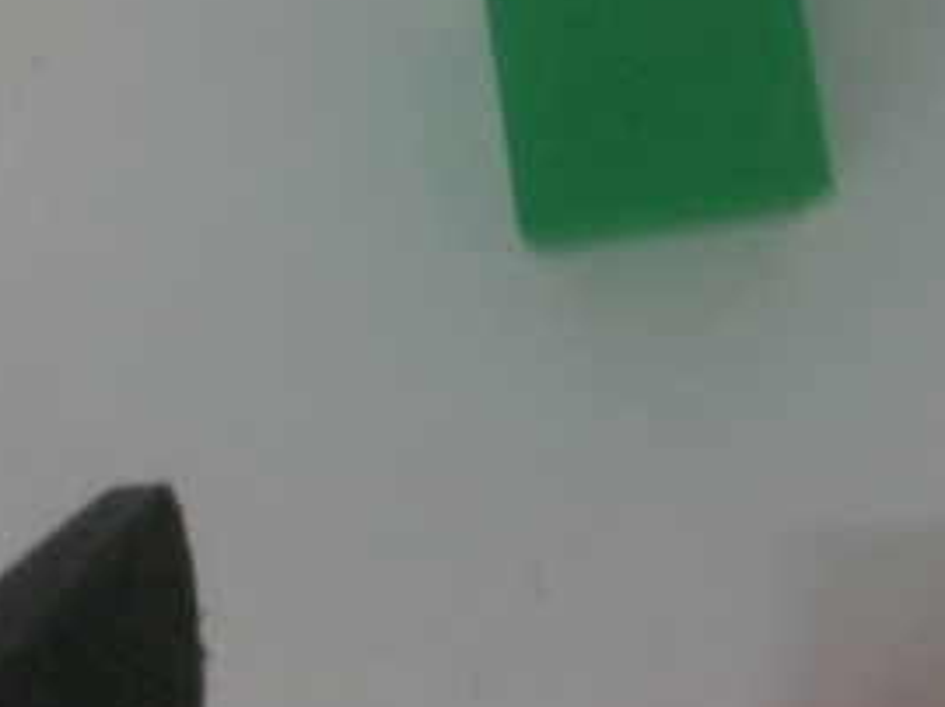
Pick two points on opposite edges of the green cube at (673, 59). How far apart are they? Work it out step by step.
True span ~ 5.0 cm
Edges: (497, 86), (805, 40)
Span in the image = sqrt((805 - 497)**2 + (86 - 40)**2) = 311 px
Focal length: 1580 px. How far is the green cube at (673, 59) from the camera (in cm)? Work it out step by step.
Depth = focal length * true span / span in the image = 1580 * 5.0 / 311 = 25.4 cm
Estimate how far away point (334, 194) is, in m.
0.300
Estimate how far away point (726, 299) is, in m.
0.297
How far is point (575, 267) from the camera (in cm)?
29.8
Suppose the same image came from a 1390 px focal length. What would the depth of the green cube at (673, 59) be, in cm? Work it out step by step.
Depth = focal length * true span / span in the image = 1390 * 5.0 / 311 = 22.3 cm
